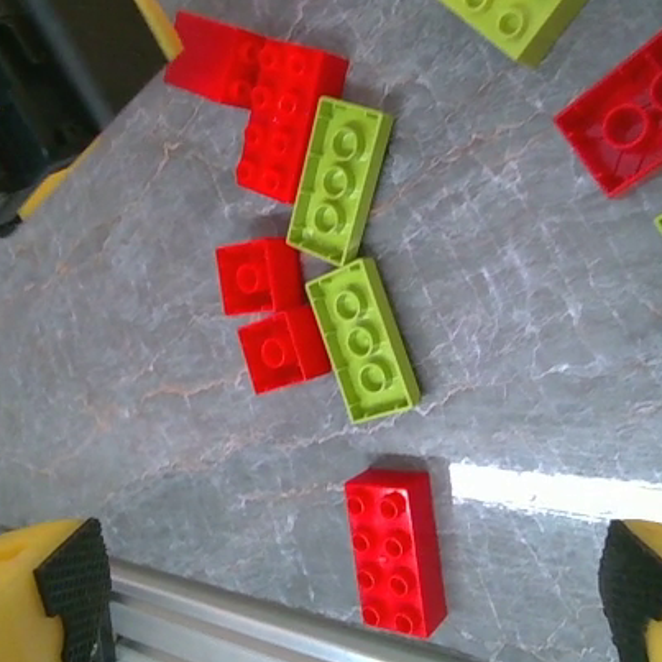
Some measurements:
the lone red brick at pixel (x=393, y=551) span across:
4 cm.
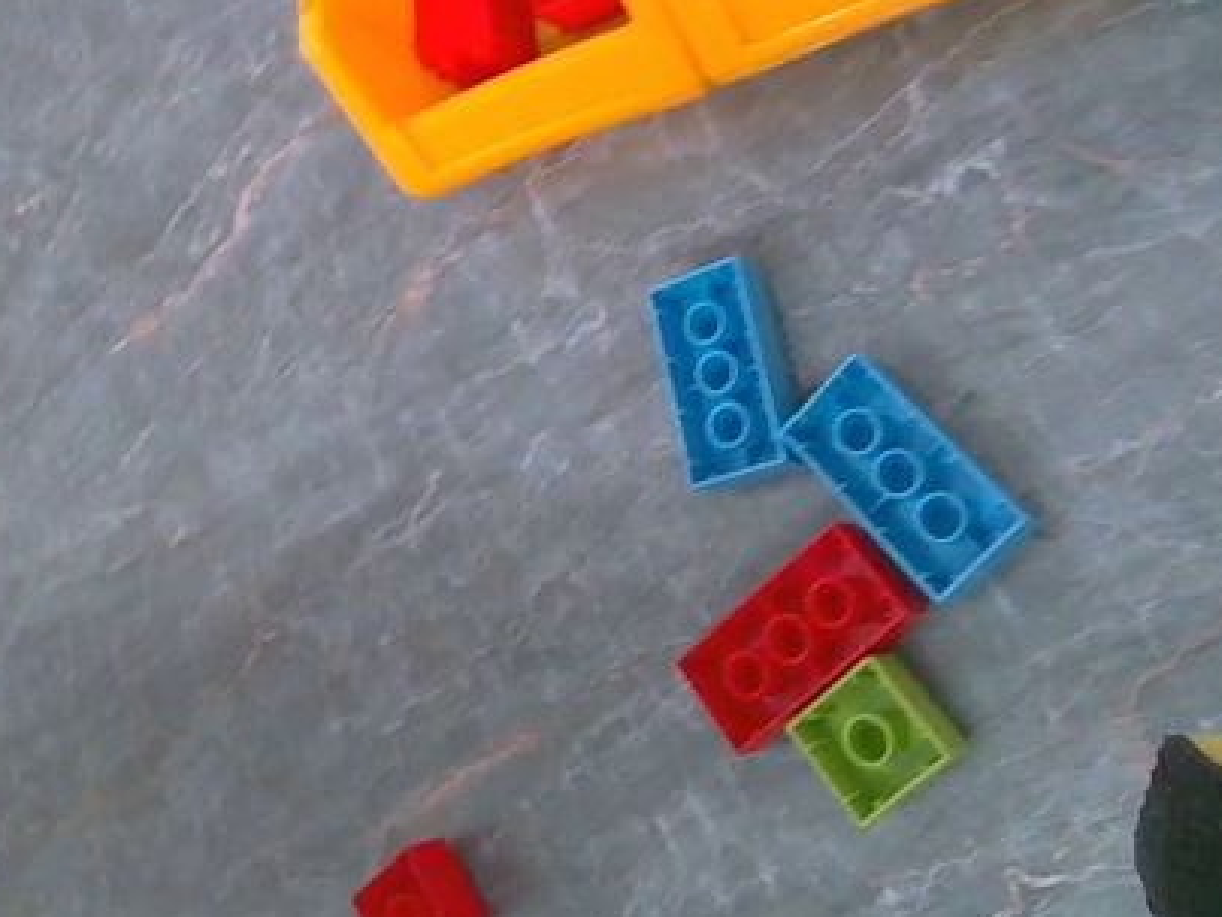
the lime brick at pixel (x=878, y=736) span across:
4 cm.
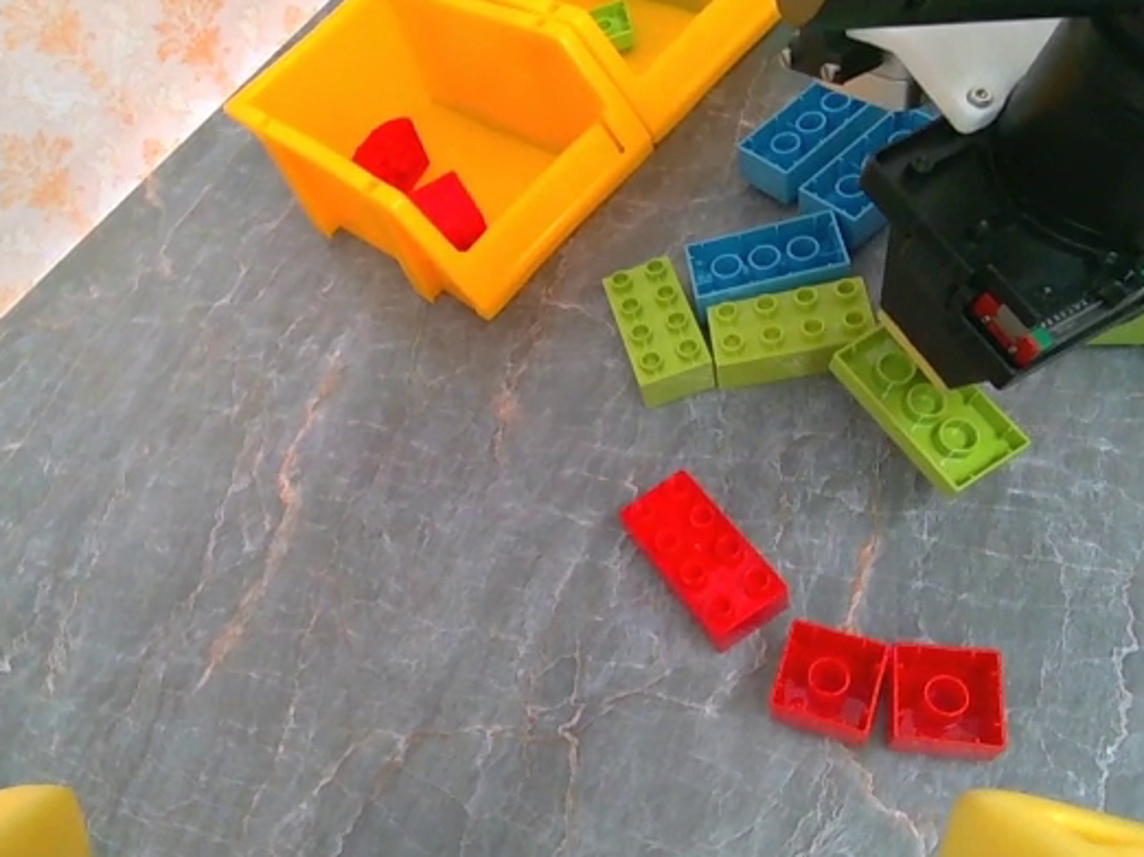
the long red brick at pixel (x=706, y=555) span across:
3 cm.
